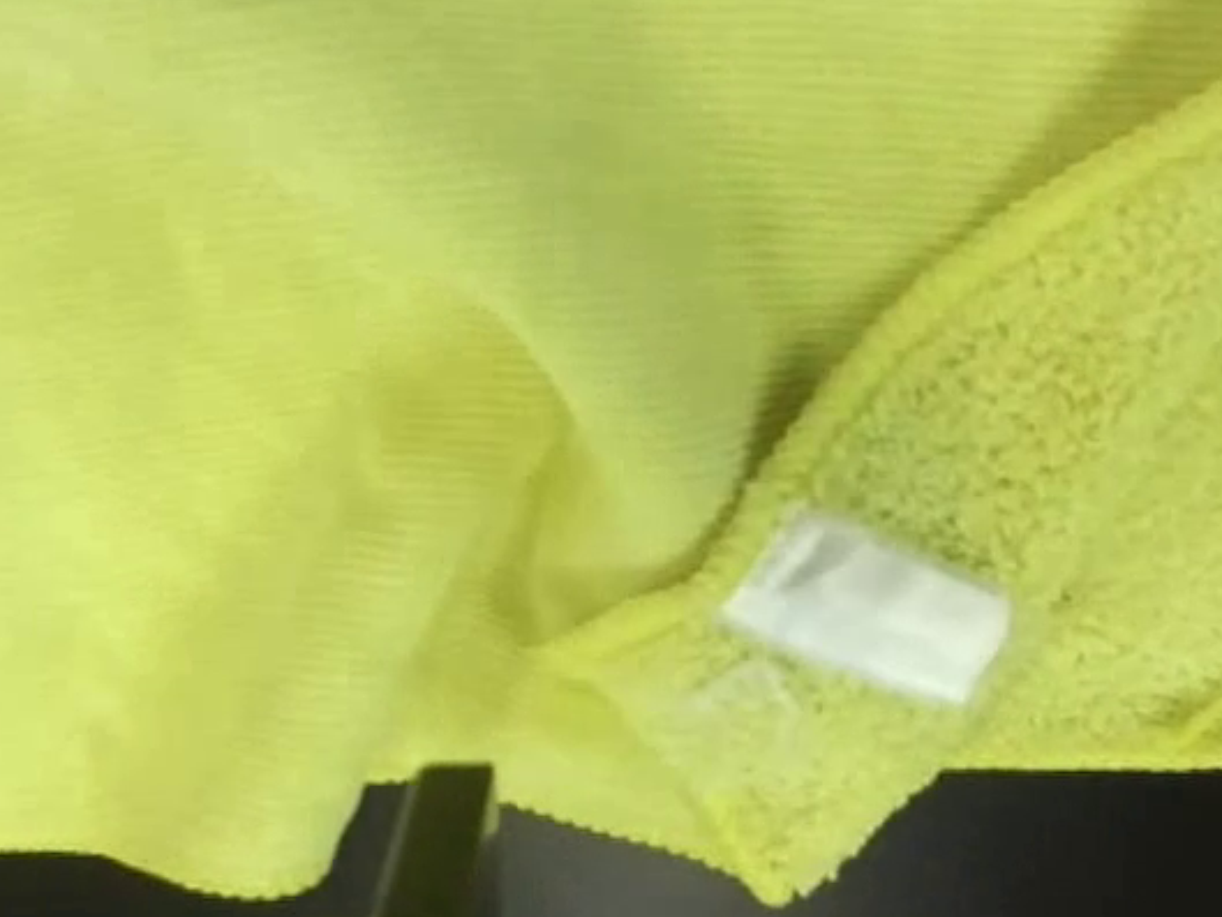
**what's the real distance the yellow towel near <109, 296> to the white label near <848, 601>
Round it. Use a full sentence.**
The real-world distance between the yellow towel near <109, 296> and the white label near <848, 601> is approximately 0.10 m.

**Could you tell me how long the white label near <848, 601> is in the real world? Round it. Use a full sentence.**
Based on the photo, the length of the white label near <848, 601> is estimated at 0.03 m.

**Estimate the white label near <848, 601>'s real width, not how big it looks in the image. Round it. Use a full sentence.**
The real width of the white label near <848, 601> is roughly 0.02 m.

**Can you tell how far the yellow towel near <109, 296> is from the camera? Round it. Use a full sentence.**
The yellow towel near <109, 296> has a depth from the camera of 0.22 m.

**Camera-to-white label near <848, 601> range? Round it. Use a full sentence.**
The white label near <848, 601> appears at a camera distance of 0.21 m.

